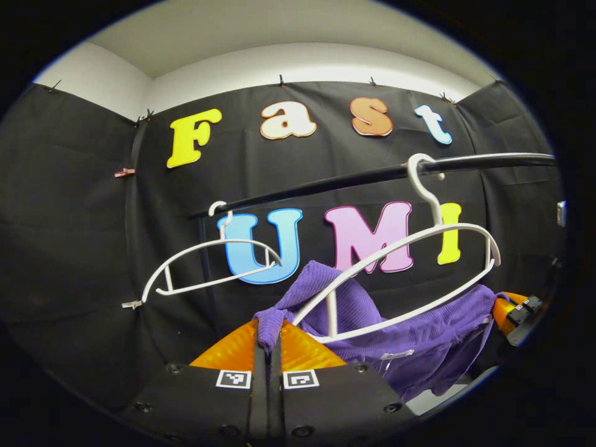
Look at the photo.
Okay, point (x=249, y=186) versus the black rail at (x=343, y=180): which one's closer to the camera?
black rail at (x=343, y=180)
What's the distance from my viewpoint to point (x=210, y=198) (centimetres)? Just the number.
73.3
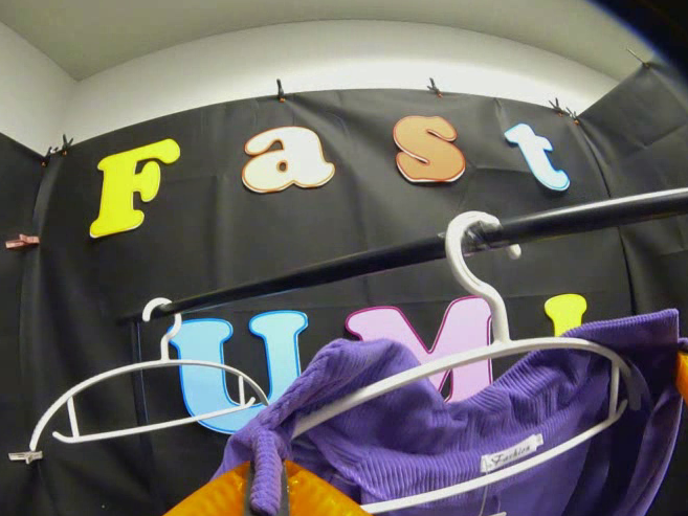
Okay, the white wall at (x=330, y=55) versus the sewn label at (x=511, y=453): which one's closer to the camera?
sewn label
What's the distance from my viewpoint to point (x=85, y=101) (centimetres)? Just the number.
106.6
